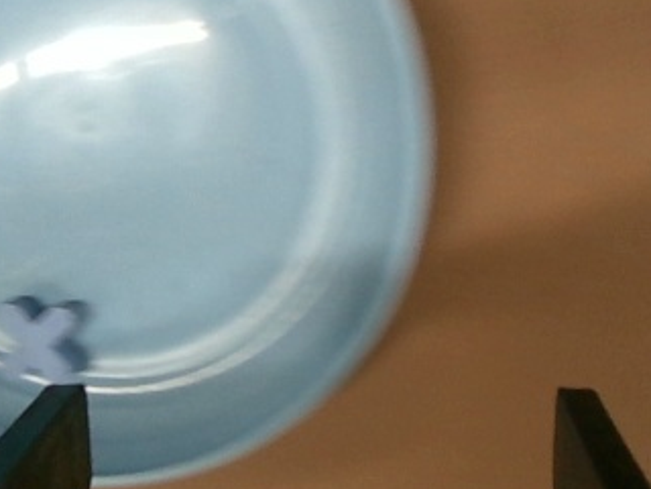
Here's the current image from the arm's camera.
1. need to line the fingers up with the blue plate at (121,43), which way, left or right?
Left
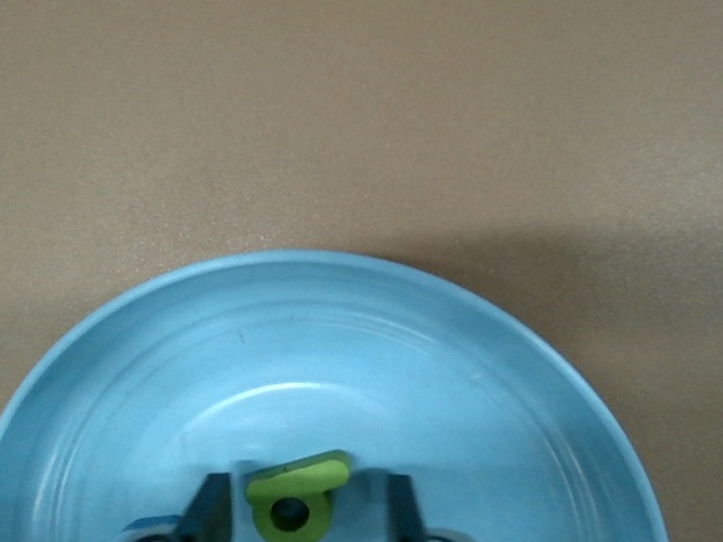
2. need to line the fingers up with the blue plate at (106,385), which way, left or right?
Left
